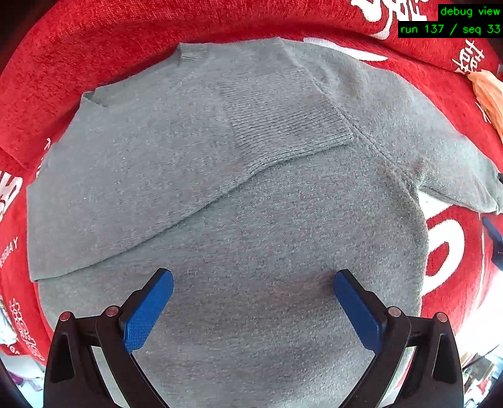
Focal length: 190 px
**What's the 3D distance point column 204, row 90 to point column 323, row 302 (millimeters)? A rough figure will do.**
About 183 mm, straight-line.

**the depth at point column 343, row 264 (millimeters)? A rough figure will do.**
Estimated at 105 mm.

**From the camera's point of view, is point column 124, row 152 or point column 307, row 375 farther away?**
That would be point column 124, row 152.

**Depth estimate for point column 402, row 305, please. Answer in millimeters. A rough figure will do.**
It's about 96 mm away.

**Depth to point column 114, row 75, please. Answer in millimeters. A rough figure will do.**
182 mm or so.

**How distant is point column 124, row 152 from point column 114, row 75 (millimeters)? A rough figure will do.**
Roughly 209 mm in a straight line.

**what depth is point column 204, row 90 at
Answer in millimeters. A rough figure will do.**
Its depth is about 139 mm.

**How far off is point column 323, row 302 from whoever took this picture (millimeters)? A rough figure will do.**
Close to 101 mm.

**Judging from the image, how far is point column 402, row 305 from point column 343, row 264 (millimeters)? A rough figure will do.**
Straight line: 63 mm.

